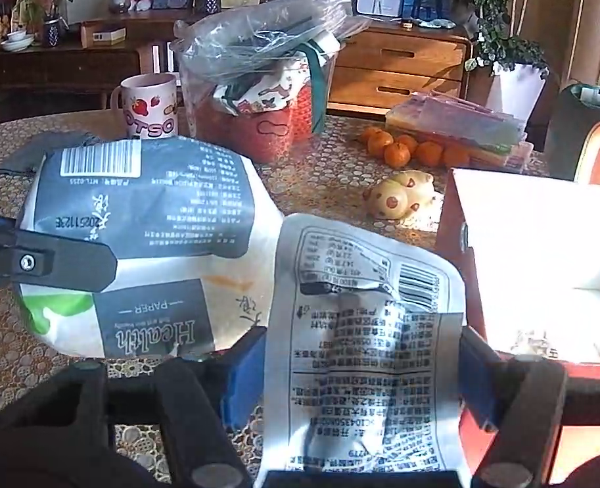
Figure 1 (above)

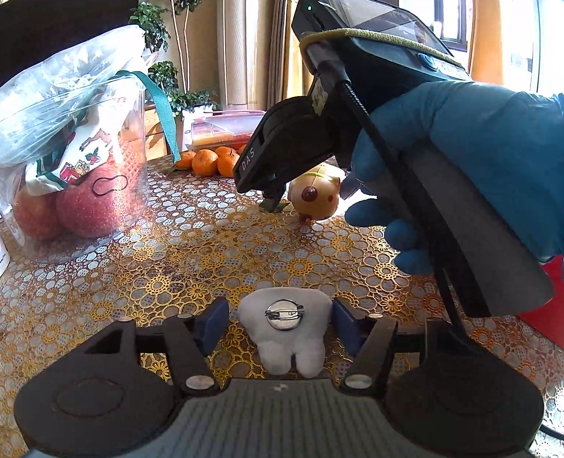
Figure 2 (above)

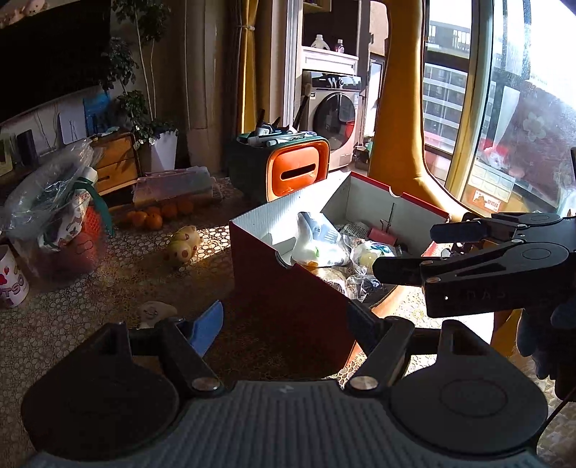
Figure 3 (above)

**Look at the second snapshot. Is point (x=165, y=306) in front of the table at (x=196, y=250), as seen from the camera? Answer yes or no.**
yes

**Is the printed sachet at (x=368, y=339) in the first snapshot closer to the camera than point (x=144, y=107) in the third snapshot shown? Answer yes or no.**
yes

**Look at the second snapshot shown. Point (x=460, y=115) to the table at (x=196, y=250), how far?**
approx. 20.6 centimetres

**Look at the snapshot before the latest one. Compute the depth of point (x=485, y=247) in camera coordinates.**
approx. 7.3 centimetres

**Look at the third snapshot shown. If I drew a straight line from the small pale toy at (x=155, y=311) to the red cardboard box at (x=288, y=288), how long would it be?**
approx. 17.5 centimetres

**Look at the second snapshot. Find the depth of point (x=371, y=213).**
approx. 14.5 centimetres

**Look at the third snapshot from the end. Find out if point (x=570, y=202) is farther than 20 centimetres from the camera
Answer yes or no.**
yes

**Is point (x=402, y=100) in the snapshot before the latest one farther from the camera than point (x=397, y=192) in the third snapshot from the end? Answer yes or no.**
no

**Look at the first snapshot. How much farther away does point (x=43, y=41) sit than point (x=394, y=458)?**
approx. 195.7 centimetres

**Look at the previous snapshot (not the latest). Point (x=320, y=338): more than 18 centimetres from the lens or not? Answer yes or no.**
no

